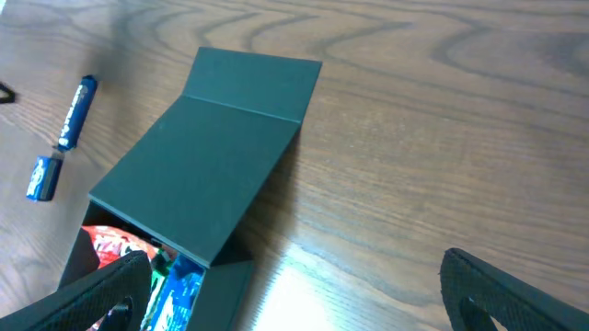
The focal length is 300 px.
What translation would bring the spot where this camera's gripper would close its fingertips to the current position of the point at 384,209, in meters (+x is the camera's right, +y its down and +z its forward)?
(0.091, 0.010, 0.199)

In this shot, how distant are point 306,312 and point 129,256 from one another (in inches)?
10.23

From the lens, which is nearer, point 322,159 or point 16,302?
point 322,159

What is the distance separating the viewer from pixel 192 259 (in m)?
0.28

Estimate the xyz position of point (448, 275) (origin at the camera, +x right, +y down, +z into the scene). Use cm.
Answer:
(4.7, 3.4, 8.9)

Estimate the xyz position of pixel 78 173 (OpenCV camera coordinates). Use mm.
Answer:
(-364, 16, 505)

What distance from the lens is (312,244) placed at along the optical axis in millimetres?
317

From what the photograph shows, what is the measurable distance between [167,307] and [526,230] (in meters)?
0.33

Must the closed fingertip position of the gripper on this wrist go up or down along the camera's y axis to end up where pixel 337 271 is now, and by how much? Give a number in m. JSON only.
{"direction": "down", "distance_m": 0.074}

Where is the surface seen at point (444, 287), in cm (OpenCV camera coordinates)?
(4.8, 3.9, 9.3)

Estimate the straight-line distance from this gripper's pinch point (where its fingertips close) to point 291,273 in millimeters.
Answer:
240

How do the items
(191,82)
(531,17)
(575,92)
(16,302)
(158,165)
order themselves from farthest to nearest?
1. (16,302)
2. (191,82)
3. (158,165)
4. (531,17)
5. (575,92)

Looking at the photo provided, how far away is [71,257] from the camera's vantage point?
378mm

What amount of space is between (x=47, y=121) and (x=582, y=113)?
79.0 cm

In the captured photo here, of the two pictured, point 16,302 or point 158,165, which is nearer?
point 158,165

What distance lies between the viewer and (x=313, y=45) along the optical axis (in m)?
0.36

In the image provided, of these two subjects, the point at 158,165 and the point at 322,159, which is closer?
the point at 322,159

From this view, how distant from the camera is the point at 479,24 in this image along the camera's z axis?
29.0 cm

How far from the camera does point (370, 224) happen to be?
29.7 cm

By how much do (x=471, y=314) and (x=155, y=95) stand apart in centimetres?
48.5

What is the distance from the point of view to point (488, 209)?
259mm

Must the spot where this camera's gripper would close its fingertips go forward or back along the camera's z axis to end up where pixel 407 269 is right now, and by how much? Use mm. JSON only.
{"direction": "forward", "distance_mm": 181}

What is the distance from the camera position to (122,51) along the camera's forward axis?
51.9 centimetres

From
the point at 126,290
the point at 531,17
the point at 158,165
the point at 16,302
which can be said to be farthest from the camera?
the point at 16,302

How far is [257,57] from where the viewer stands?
0.40 meters

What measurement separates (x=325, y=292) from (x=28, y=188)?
0.60 m
